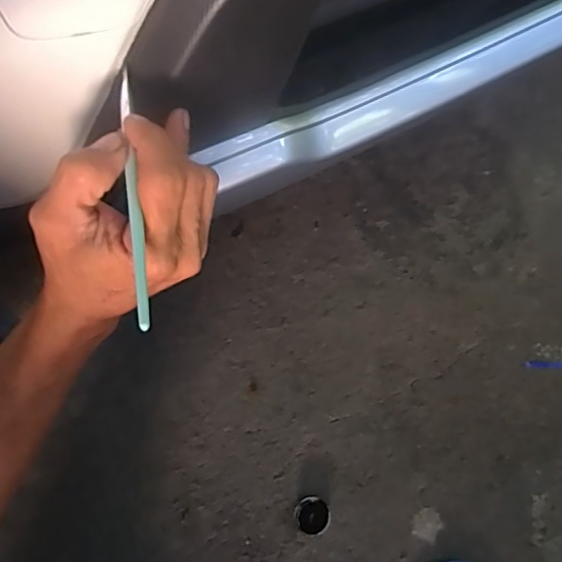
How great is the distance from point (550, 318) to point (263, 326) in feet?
1.30

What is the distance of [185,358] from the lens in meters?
0.69

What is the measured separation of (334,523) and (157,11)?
1.739ft

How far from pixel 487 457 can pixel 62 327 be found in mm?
517

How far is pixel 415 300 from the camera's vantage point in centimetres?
71.4

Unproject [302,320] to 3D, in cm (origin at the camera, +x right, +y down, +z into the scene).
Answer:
(3.1, 5.5, 70.7)

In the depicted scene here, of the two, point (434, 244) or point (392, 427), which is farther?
point (434, 244)

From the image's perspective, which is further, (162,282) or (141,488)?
(141,488)

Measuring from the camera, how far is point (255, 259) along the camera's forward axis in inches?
30.09

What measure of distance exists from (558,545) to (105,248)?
586 mm

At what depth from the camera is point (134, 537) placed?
0.60m

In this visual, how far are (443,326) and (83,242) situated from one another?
1.750 feet

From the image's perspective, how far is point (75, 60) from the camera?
29.2cm

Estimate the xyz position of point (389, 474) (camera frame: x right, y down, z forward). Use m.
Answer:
(0.131, 0.235, 0.604)

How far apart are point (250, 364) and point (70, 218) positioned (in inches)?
17.36

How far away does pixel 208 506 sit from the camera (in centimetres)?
60.1

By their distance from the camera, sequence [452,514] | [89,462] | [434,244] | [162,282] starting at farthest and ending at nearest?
1. [434,244]
2. [89,462]
3. [452,514]
4. [162,282]

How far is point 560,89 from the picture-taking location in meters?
0.88

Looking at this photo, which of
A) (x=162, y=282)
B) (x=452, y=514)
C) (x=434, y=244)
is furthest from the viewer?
(x=434, y=244)

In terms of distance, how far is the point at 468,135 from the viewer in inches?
32.94

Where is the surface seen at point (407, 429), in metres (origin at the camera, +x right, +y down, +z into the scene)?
(0.159, 0.187, 0.629)

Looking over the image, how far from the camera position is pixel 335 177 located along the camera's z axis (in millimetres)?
826
